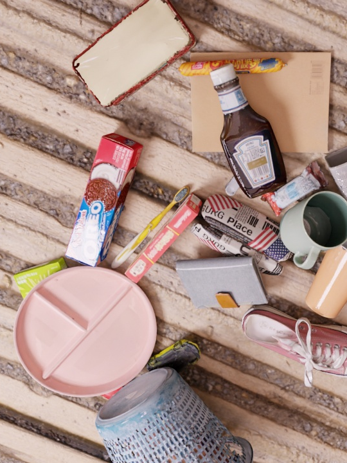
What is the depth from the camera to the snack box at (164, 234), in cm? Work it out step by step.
Opposite edges: (199, 198), (129, 278)
Actual size parallel to the image plane: about 16.9 cm
Size in pixels = sqrt((199 - 129)^2 + (278 - 198)^2) = 106 px
Focal length: about 590 px
Distance = focal length * actual size / size in pixels = 590 * 16.9 / 106 = 94.1 cm
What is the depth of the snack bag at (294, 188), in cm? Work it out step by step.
Opposite edges: (270, 206), (322, 172)
Actual size parallel to the image plane: about 9.7 cm
Size in pixels = sqrt((322 - 270)^2 + (206 - 172)^2) = 62 px
Distance = focal length * actual size / size in pixels = 590 * 9.7 / 62 = 92.3 cm
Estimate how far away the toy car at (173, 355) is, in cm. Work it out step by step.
Opposite edges: (149, 371), (197, 343)
Actual size parallel to the image plane: about 9.4 cm
Size in pixels = sqrt((197 - 149)^2 + (371 - 343)^2) = 56 px
Distance = focal length * actual size / size in pixels = 590 * 9.4 / 56 = 99.0 cm
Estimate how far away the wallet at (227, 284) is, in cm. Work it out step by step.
Opposite edges: (182, 285), (262, 280)
Actual size parallel to the image plane: about 12.8 cm
Size in pixels = sqrt((262 - 182)^2 + (285 - 280)^2) = 80 px
Distance = focal length * actual size / size in pixels = 590 * 12.8 / 80 = 94.4 cm
